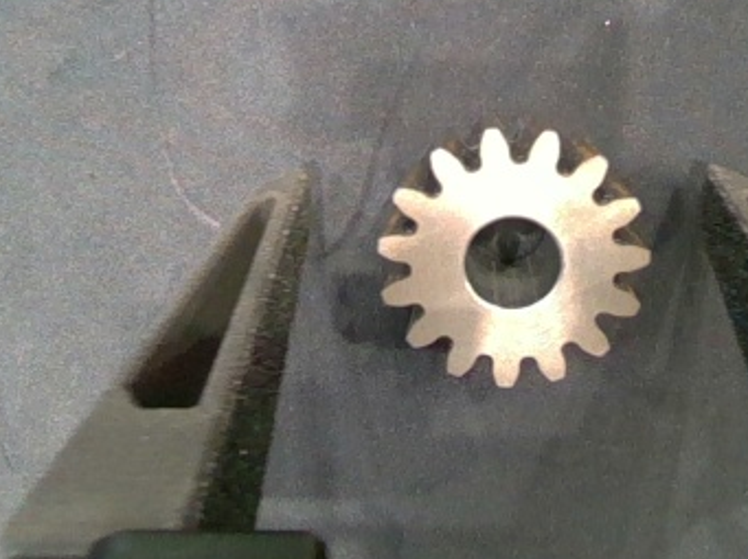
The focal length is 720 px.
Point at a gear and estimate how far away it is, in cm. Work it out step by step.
Pixel: (514, 255)
Edge pixels: (502, 135), (523, 360)
Span in the image = sqrt((523 - 502)^2 + (360 - 135)^2) = 226 px
Real span: about 3.5 cm
Distance from the camera = focal length * real span / span in the image = 720 * 3.5 / 226 = 11.2 cm
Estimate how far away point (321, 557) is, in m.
0.062
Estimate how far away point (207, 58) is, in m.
0.131
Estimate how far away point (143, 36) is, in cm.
13.0
